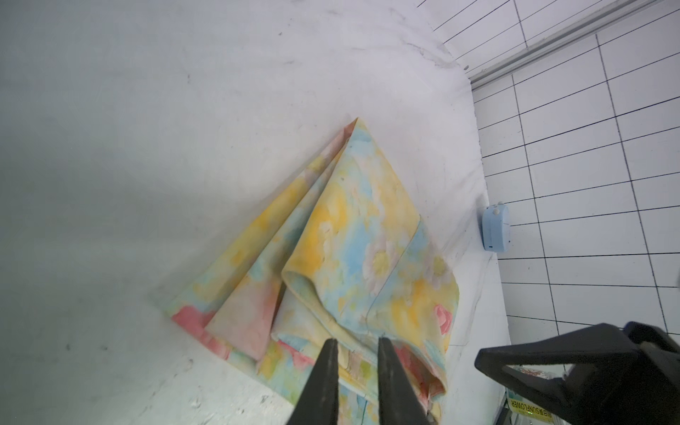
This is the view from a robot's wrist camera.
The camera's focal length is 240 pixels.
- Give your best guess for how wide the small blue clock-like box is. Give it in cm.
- roughly 5.3 cm
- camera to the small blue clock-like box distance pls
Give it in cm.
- It's 48.0 cm away.
